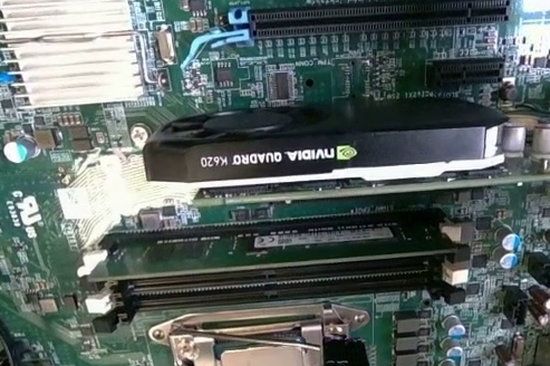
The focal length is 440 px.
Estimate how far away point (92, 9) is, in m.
0.14
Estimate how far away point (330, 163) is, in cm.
10.5
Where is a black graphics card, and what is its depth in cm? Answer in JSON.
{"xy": [320, 145], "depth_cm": 10.3}
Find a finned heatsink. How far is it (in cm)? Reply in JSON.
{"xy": [58, 28], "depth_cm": 14.5}
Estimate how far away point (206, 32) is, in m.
0.16
